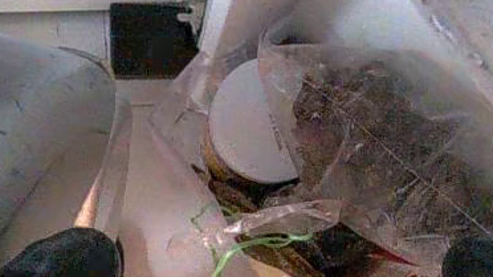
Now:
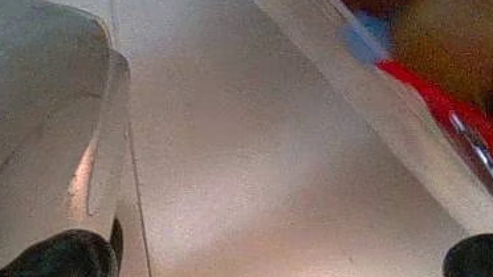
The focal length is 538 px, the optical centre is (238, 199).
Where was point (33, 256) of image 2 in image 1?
on the gripper
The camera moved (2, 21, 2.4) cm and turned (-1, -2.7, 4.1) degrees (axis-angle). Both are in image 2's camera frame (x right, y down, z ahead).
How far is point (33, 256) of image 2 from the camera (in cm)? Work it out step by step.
Match in image 1: it moves with the camera, so can't triangulate
Depth by eye: about 8.2 cm
